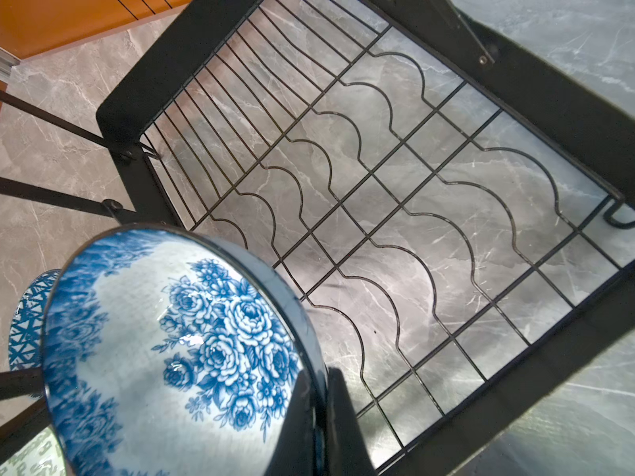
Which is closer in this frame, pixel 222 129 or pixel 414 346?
pixel 414 346

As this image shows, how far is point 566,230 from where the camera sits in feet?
0.631

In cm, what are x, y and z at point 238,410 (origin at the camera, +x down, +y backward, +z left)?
(7.9, -13.4, 3.9)

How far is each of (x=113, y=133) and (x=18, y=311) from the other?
21.3 cm

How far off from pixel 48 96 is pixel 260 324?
23.84 inches

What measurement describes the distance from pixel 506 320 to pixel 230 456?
198 millimetres

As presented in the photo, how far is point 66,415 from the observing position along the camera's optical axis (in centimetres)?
11.3

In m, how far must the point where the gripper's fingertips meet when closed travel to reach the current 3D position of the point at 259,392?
0.051

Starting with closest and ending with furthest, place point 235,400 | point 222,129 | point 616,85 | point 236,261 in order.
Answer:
point 236,261, point 235,400, point 616,85, point 222,129

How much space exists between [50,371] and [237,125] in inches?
9.94

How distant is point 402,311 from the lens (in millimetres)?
222

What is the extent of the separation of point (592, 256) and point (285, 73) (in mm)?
306

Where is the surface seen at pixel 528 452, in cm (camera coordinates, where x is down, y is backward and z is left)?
(13.9, -18.7, -14.6)

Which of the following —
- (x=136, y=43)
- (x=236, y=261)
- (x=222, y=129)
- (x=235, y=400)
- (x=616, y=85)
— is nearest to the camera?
(x=236, y=261)

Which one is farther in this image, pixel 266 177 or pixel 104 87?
pixel 104 87

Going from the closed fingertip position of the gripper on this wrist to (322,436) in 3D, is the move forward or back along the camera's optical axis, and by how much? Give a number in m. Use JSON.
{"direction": "back", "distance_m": 0.022}

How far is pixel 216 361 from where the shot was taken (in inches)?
5.50

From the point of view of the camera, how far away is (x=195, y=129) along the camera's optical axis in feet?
1.051

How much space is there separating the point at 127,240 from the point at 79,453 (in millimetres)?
89

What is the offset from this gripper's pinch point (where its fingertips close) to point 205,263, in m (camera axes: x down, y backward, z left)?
(-0.037, -0.028, 0.051)

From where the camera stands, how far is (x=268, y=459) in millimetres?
120

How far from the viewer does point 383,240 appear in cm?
23.0

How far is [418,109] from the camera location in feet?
0.766

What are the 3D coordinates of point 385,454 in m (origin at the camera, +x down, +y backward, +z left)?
(0.159, -0.213, -0.053)

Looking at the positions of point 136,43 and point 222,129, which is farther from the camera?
point 136,43

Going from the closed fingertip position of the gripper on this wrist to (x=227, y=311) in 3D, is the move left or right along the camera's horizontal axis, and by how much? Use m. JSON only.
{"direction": "left", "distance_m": 0.045}

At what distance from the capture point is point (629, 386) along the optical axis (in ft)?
0.575
